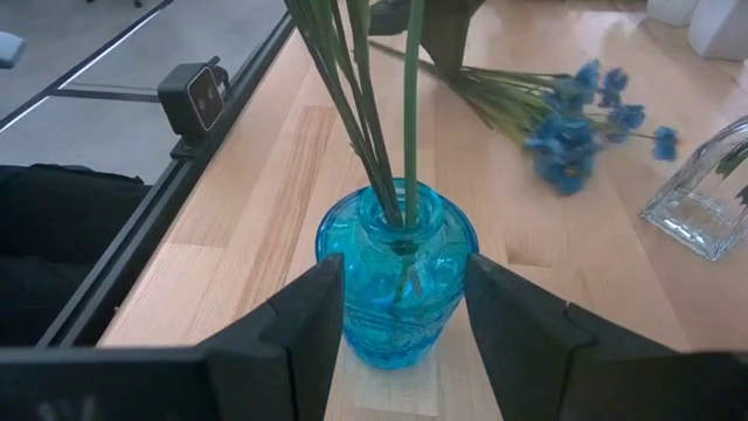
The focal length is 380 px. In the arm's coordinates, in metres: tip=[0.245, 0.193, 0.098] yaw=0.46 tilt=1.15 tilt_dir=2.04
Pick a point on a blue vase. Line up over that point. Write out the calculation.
Blue vase: pixel (395, 271)
Spot straight below the gripper: (407, 315)
Gap right in the image ≈ -0.004 m
Gap up in the image ≈ 0.011 m
Image right, in the arm's axes = (cos(yaw), sin(yaw)) = (cos(0.46), sin(0.46)) = (0.896, 0.444)
Image up, in the arm's axes = (-sin(yaw), cos(yaw)) = (-0.444, 0.896)
Move = gap right × image right + gap up × image up = -0.004 × (0.896, 0.444) + 0.011 × (-0.444, 0.896) = (-0.008, 0.008) m
Goal = tip + move = (0.245, 0.193) + (-0.008, 0.008) = (0.237, 0.201) m
Distance to move = √((-0.008)² + 0.008²) = 0.011 m
Already lined up (within 0.02 m)? 0.011 < 0.02, so yes
